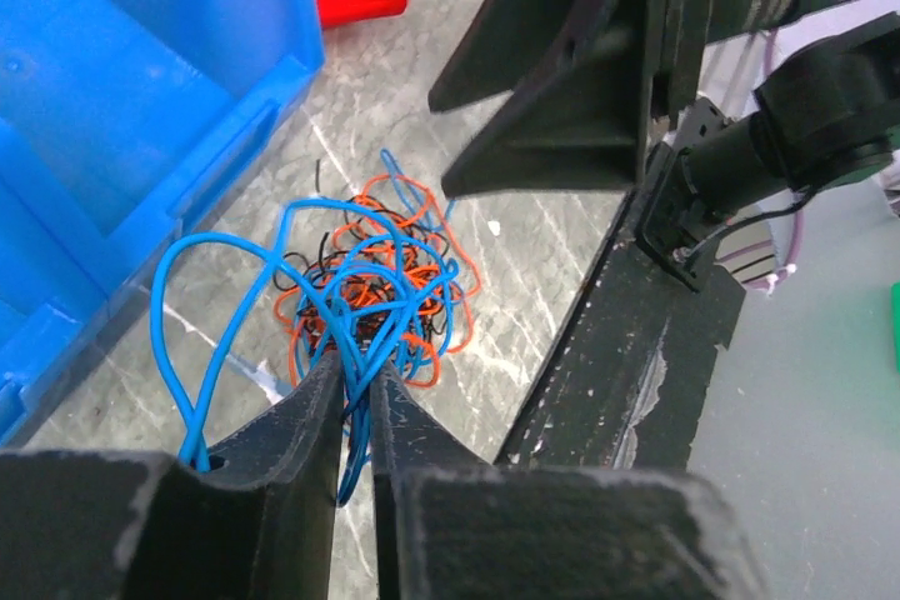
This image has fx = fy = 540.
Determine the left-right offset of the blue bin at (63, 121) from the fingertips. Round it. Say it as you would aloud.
Left fifteen centimetres.

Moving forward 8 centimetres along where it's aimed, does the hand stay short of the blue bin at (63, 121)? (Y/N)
Y.

